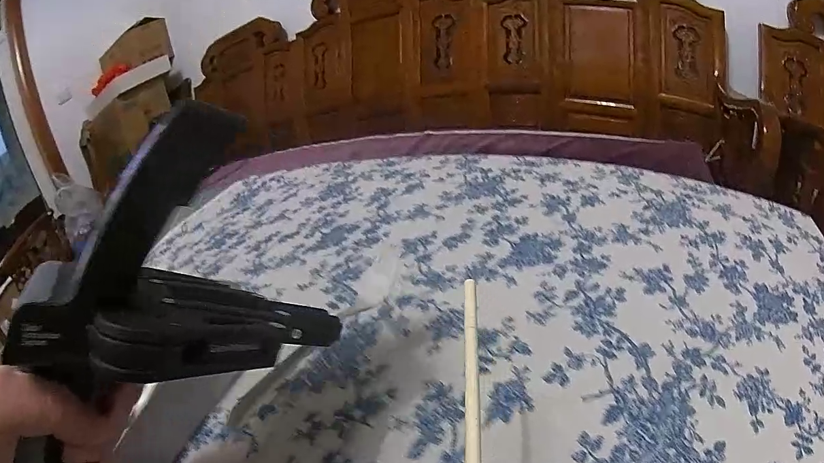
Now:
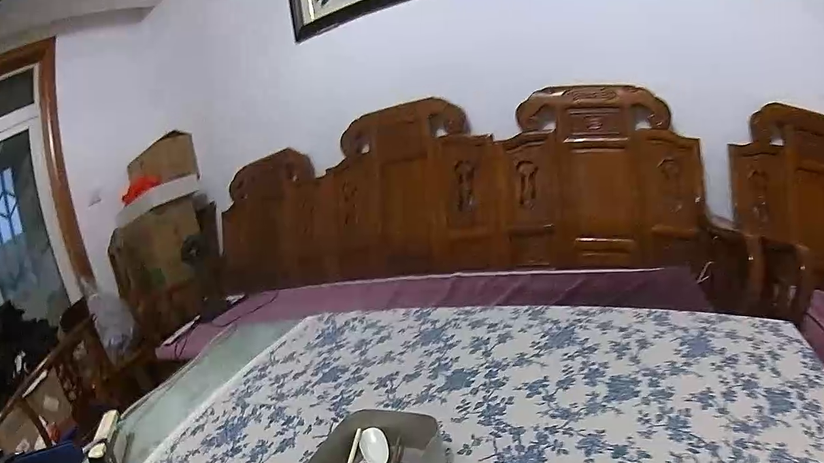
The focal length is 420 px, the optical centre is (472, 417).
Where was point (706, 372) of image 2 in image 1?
[670, 246]
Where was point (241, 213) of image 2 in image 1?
[213, 87]
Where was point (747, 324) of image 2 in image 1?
[749, 203]
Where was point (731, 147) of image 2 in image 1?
[762, 27]
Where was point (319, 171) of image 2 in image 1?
[290, 36]
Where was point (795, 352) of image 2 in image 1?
[810, 251]
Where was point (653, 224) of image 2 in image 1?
[660, 92]
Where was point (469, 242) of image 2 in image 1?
[444, 99]
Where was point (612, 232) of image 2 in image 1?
[609, 96]
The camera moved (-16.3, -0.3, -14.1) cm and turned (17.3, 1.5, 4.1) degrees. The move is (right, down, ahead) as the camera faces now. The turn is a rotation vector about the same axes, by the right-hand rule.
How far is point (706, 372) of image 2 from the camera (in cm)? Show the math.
In image 1: (670, 246)
Lens distortion: too large to triangulate
Depth ≈ 54.0 cm
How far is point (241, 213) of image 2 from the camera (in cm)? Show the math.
In image 1: (213, 87)
Lens distortion: too large to triangulate
Depth ≈ 163.7 cm
